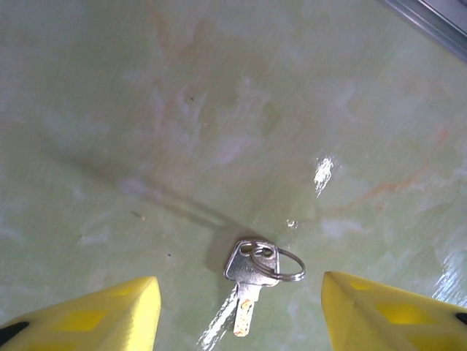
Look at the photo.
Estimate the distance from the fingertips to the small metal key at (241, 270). Something like 33 millimetres.
